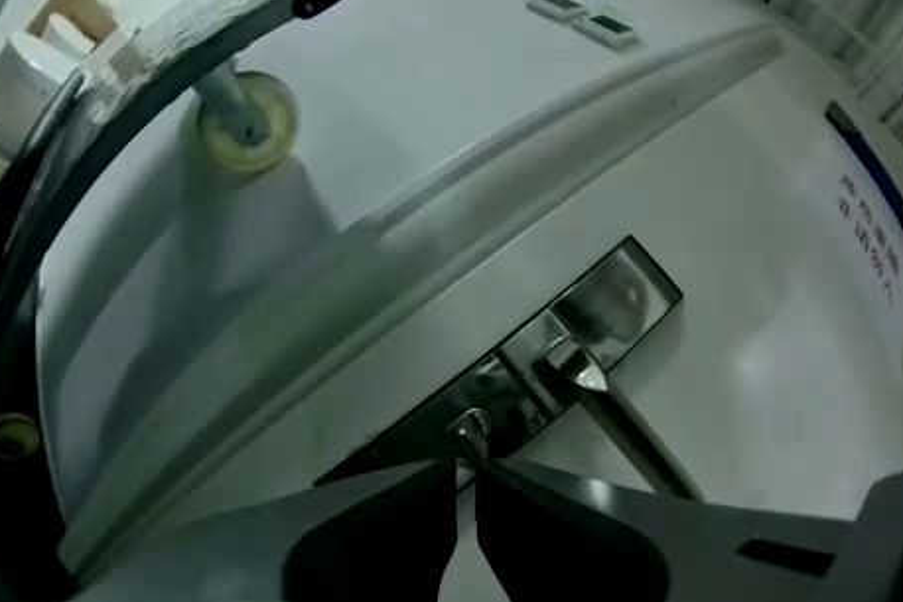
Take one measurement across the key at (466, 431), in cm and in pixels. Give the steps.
Physical size ≈ 3.5 cm
Edge pixels: (465, 460), (468, 410)
Apparent size = √((468 - 465)² + (460 - 410)²) = 50 px
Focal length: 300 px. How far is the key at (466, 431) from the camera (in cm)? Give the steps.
Distance from the camera = focal length × physical size / apparent size = 300 × 3.5 / 50 = 21.0 cm
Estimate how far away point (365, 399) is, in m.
0.214
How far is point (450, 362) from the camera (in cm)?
21.5
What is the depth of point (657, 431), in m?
0.195
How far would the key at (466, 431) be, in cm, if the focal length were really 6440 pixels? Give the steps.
Distance from the camera = focal length × physical size / apparent size = 6440 × 3.5 / 50 = 450.8 cm
